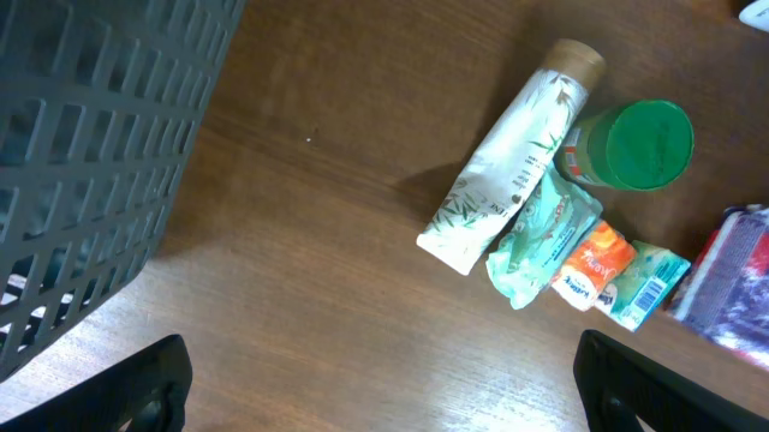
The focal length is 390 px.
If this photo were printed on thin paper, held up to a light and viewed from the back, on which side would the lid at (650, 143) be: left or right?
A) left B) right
A

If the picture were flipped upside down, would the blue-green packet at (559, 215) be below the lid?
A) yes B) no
B

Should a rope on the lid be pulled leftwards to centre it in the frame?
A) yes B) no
A

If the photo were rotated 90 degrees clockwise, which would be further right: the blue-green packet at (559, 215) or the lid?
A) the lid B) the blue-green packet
A

